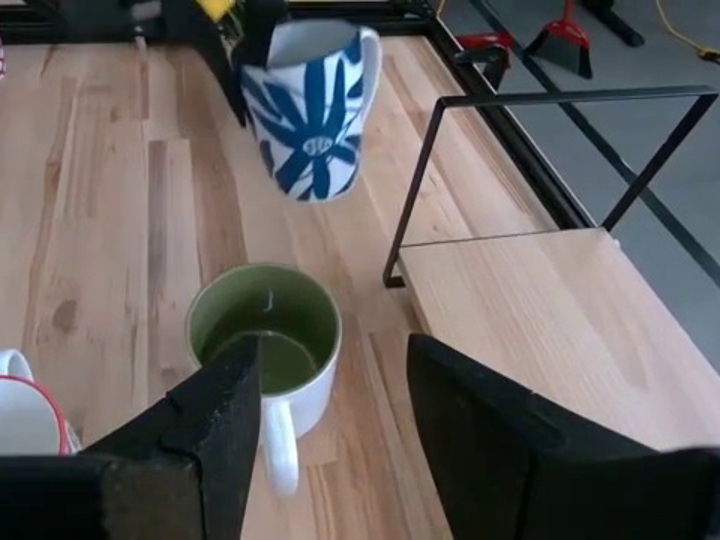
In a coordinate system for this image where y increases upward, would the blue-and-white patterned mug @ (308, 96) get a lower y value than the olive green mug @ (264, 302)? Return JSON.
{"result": "no"}

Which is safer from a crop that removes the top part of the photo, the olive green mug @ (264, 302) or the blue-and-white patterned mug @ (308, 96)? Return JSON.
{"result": "the olive green mug"}

